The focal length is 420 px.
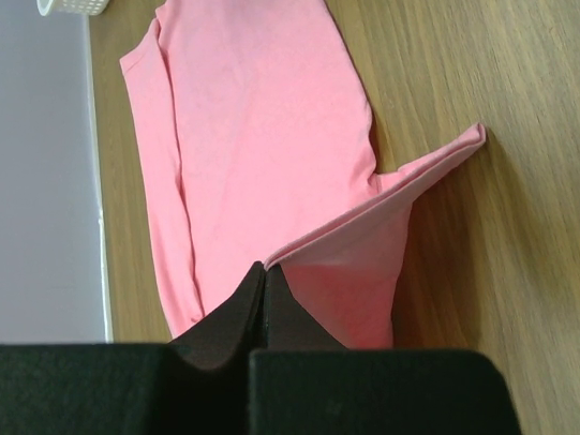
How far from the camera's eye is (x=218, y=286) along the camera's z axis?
43.4 centimetres

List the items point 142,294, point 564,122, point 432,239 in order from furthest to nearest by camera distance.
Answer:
point 142,294, point 432,239, point 564,122

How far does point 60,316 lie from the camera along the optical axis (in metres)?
0.67

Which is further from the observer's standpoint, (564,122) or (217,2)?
(217,2)

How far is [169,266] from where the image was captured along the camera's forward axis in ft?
1.67

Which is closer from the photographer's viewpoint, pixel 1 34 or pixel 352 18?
pixel 352 18

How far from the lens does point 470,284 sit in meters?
0.25

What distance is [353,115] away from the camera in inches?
12.12

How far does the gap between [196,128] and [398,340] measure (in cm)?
31.7

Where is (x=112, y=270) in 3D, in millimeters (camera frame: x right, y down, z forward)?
(-288, 86, 671)

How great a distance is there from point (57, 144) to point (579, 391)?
2.557 ft

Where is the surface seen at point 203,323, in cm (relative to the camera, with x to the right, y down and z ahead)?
(-1.9, 2.3, 9.2)

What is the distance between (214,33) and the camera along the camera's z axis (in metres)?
0.44

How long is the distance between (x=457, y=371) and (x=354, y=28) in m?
0.32

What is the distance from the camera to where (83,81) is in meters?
0.77

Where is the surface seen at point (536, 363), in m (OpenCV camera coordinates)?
(0.130, 0.077, 0.220)

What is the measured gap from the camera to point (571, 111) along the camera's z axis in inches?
8.22

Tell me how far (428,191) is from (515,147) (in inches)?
2.19

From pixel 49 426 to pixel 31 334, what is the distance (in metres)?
0.73

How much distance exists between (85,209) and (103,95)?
0.20 metres

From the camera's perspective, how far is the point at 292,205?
1.166 ft

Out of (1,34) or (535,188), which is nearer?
(535,188)

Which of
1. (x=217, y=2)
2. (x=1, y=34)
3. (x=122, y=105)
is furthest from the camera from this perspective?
(x=1, y=34)
